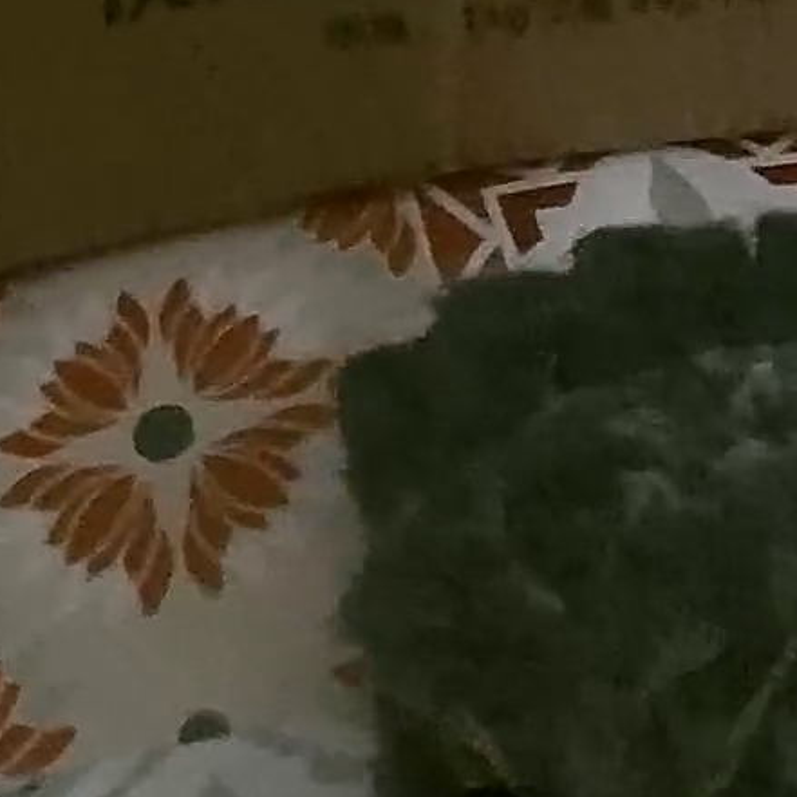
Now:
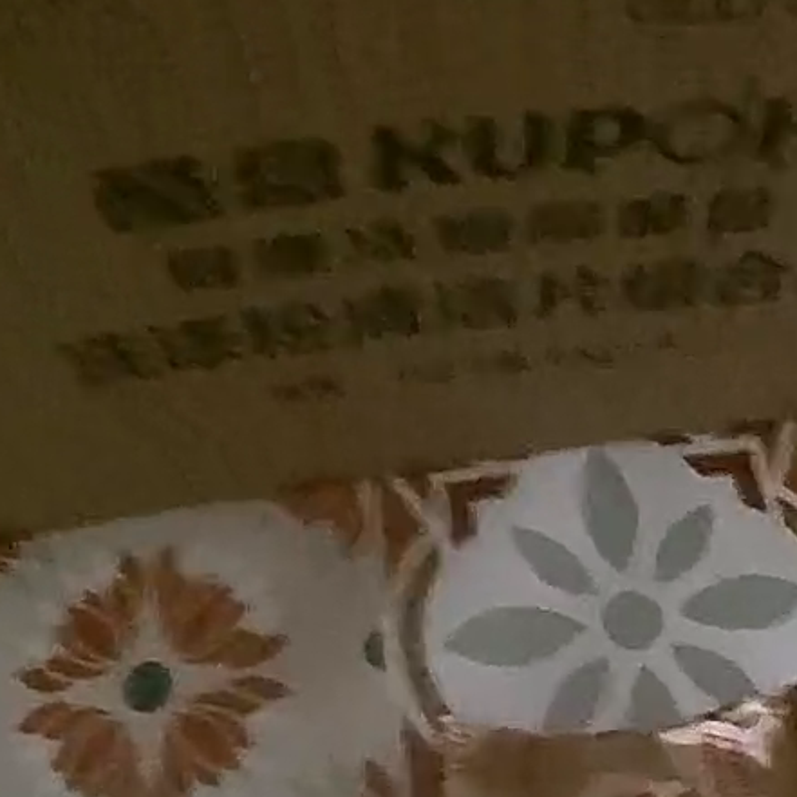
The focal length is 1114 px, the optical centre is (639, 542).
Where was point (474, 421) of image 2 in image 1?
[536, 109]
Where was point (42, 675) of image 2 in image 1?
[28, 438]
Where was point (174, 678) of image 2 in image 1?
[195, 419]
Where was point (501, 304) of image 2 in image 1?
out of view
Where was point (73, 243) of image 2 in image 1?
out of view
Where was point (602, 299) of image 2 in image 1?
out of view
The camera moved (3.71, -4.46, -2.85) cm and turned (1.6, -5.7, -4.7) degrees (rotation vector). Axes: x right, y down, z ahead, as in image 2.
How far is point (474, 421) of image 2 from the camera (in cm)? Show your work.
In image 1: (536, 109)
Lens distortion: too large to triangulate
Depth ≈ 20.5 cm
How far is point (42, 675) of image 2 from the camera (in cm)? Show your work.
In image 1: (28, 438)
Lens distortion: too large to triangulate
Depth ≈ 19.2 cm
